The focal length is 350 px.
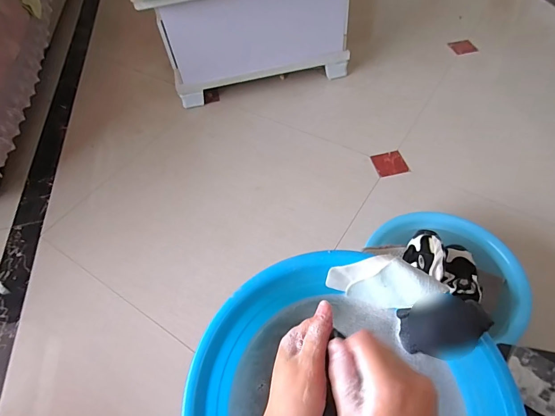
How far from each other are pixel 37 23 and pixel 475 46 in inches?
69.97

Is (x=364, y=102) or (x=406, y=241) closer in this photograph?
(x=406, y=241)

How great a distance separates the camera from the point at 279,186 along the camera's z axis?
1132 mm

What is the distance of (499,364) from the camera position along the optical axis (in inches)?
15.71

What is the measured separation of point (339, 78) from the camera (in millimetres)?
1385

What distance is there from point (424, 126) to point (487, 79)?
0.407 metres

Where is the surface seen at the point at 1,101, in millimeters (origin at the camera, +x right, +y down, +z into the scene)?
(-927, -356, 1185)

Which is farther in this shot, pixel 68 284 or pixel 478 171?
pixel 478 171

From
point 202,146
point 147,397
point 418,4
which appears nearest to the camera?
point 147,397

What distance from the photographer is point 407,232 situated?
2.817 ft

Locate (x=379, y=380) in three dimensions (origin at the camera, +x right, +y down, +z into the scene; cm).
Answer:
(7.5, 12.6, 25.9)

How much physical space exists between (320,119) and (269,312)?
3.102 ft

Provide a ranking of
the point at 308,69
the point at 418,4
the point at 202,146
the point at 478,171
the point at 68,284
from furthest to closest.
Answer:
the point at 418,4 > the point at 308,69 > the point at 202,146 > the point at 478,171 > the point at 68,284

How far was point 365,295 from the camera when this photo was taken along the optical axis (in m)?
0.513

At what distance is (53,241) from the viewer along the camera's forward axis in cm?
105.2

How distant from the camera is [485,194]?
1026 millimetres

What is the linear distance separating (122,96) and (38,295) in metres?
0.923

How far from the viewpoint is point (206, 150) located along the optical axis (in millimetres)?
1238

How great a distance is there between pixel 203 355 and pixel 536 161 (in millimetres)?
1232

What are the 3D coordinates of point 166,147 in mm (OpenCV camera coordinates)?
(-393, -216, 1252)

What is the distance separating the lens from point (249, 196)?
43.34 inches

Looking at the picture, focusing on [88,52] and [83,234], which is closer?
[83,234]

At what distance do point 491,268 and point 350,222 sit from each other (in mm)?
363
